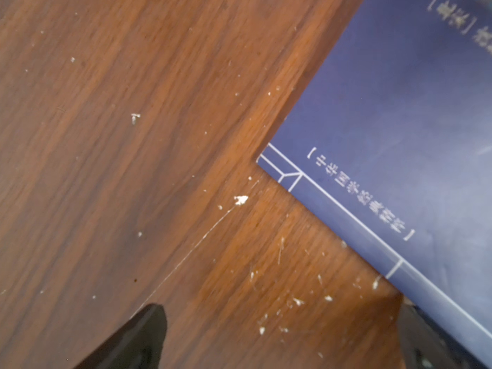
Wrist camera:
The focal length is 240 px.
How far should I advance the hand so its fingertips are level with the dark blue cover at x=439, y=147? about 2.2 cm
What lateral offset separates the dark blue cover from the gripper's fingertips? right 6.1 cm
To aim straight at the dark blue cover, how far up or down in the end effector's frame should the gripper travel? up 5.4 cm
